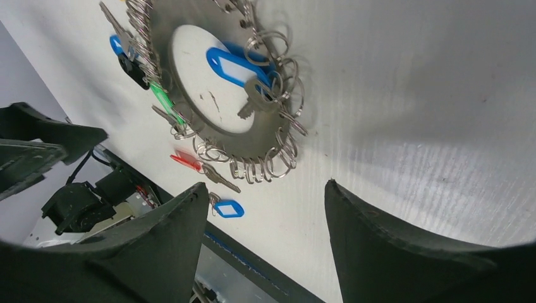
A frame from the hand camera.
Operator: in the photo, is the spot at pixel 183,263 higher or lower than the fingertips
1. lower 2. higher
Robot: 1.
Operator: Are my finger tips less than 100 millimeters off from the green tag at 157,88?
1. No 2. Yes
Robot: 1.
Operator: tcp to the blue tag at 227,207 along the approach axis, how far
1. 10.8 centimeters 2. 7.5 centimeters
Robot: 2.
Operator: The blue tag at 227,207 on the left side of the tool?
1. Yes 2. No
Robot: 1.
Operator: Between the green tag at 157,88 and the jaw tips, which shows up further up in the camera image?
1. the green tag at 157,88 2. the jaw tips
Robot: 1.
